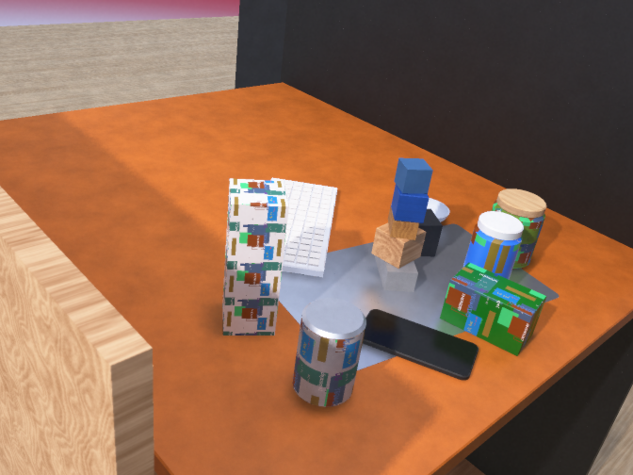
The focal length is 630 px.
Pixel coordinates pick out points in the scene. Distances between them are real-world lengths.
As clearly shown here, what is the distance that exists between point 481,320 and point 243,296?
0.334m

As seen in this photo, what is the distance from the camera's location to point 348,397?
29.38 inches

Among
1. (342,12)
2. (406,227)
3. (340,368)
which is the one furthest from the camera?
(342,12)

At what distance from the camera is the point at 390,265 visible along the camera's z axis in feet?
3.148

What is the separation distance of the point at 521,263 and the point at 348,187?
381mm

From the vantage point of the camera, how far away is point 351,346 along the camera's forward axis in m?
0.694

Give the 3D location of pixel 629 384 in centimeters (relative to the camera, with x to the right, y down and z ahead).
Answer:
(63.6, 29.7, 126.0)

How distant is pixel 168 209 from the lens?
1.096 meters

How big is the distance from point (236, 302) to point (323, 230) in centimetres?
30.0

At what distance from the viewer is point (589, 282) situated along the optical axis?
1056 millimetres

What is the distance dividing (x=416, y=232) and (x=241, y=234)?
29.9 centimetres

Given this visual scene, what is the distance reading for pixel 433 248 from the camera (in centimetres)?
105.6

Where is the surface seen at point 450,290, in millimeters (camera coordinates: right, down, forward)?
(190, 75, 885)

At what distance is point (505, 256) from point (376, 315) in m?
0.210

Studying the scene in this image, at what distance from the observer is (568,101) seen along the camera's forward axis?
120.1cm

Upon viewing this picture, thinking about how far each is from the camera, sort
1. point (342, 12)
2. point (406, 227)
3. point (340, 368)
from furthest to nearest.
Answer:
point (342, 12) → point (406, 227) → point (340, 368)

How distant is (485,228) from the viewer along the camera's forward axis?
91.0cm

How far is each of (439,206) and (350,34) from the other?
23.86 inches

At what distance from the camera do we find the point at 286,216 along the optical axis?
2.450ft

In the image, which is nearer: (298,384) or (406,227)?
(298,384)

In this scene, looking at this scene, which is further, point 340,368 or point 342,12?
point 342,12

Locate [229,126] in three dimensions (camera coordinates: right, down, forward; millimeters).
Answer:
(-202, -257, 1465)
